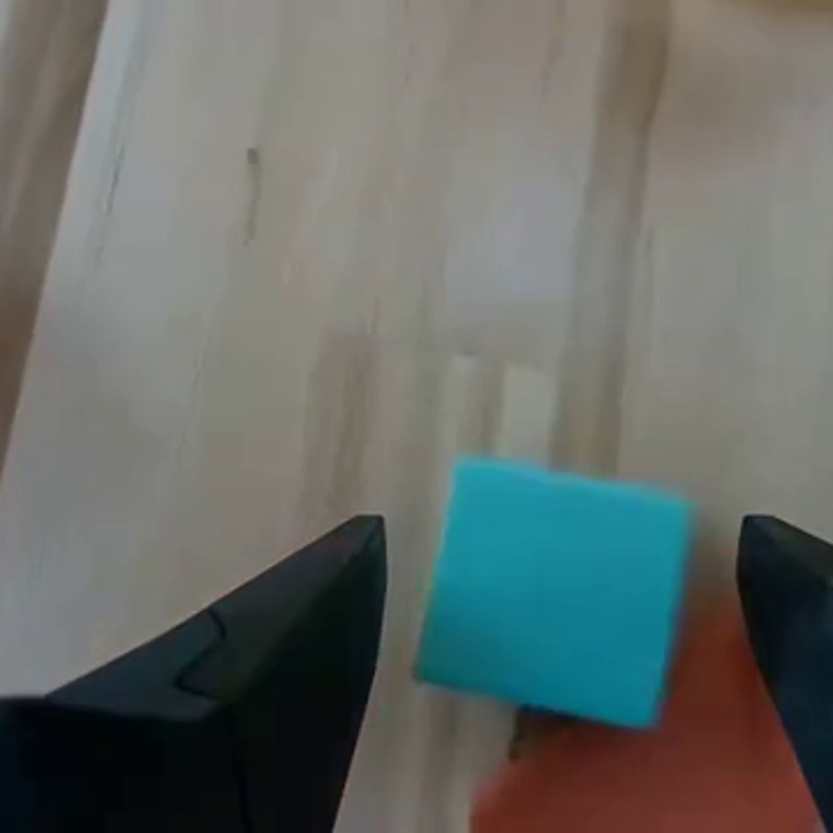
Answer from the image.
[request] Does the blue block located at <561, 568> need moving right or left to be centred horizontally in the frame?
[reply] left
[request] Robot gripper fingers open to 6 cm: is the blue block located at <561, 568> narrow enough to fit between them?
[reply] yes
